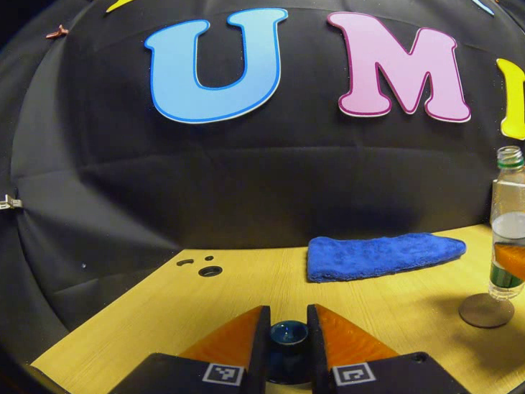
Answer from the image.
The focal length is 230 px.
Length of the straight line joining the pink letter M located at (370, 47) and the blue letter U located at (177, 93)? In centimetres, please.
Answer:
42.7 centimetres
